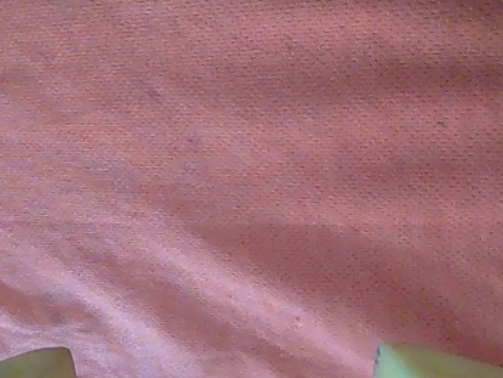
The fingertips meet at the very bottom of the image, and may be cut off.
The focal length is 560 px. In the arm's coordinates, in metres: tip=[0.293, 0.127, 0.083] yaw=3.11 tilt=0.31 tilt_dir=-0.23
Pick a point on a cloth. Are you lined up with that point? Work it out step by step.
Cloth: at (216, 106)
Spot straight below the gripper: (297, 196)
Error right in the image ≈ -0.023 m
Error up in the image ≈ 0.024 m
Image right, in the arm's axes = (cos(yaw), sin(yaw)) = (cos(3.11), sin(3.11)) = (-1.000, 0.032)
Image up, in the arm's axes = (-sin(yaw), cos(yaw)) = (-0.032, -1.000)
Move = error right × image right + error up × image up = -0.023 × (-1.000, 0.032) + 0.024 × (-0.032, -1.000) = (0.022, -0.025) m
New position = tip + move = (0.293, 0.127) + (0.022, -0.025) = (0.315, 0.102) m
Distance to move = √(0.022² + (-0.025)²) = 0.033 m
Lined up (within 0.02 m)? 0.033 ≥ 0.02, so no
